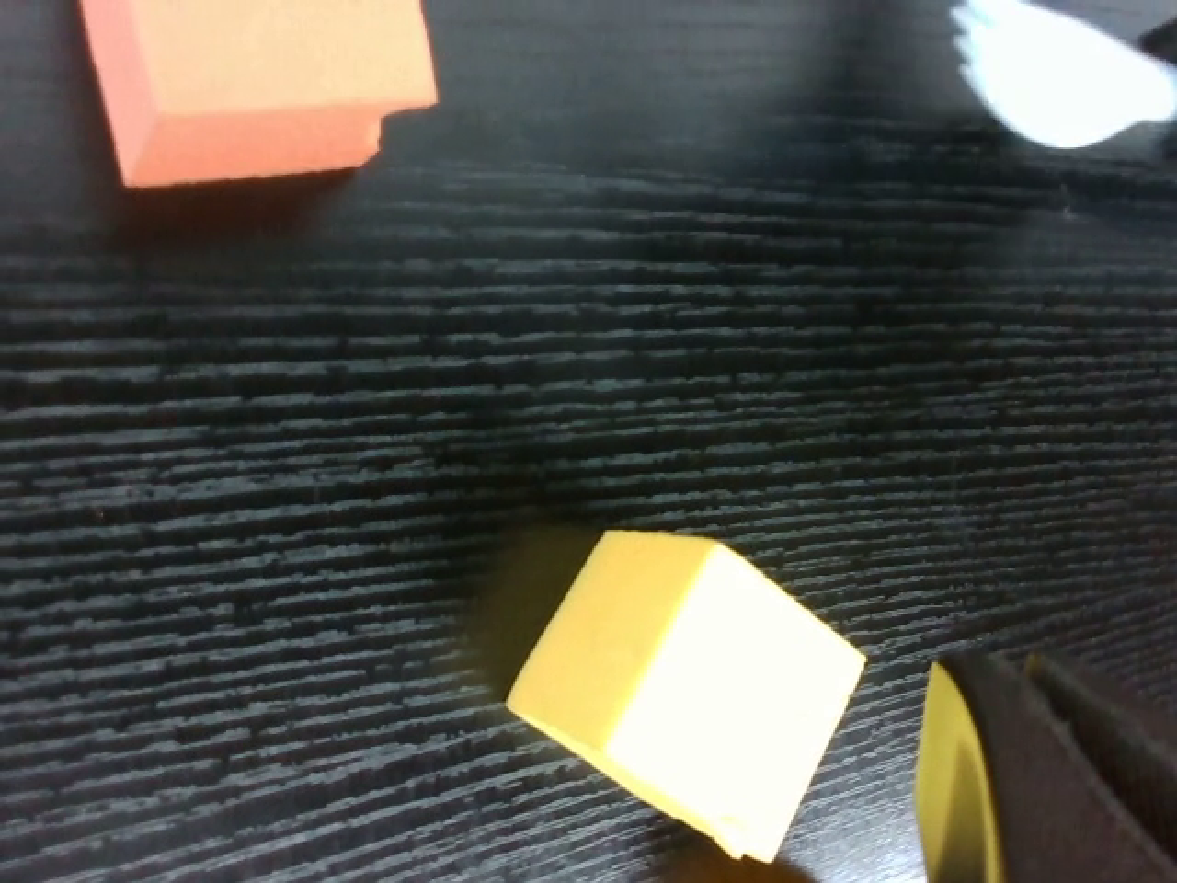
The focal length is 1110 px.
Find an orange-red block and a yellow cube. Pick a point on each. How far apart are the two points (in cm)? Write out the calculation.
Orange-red block: pixel (260, 83), depth ≈ 14.4 cm
Yellow cube: pixel (690, 707), depth ≈ 16.5 cm
Offset across the image ≈ 10.3 cm
Depth offset = 16.5 − 14.4 = 2.1 cm
Straight-line distance = √(offset across the image² + depth offset²) = √(10.3² + 2.1²) = 10.5 cm
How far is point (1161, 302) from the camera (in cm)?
28.0
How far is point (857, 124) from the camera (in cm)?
23.8
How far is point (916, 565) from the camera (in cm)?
23.8
